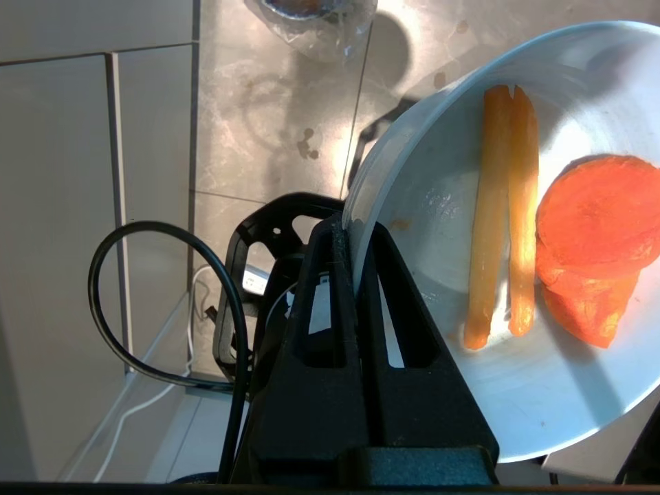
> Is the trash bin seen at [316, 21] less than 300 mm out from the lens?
no
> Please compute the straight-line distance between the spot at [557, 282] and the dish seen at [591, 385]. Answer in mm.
approximately 48 mm
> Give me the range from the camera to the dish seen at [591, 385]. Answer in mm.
approximately 203 mm
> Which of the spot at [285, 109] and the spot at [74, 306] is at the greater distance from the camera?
the spot at [285, 109]
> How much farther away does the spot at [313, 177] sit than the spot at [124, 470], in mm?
approximately 213 mm
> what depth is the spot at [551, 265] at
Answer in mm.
approximately 207 mm
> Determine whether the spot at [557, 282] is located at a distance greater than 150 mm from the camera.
yes
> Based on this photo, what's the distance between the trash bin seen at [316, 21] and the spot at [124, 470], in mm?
approximately 921 mm
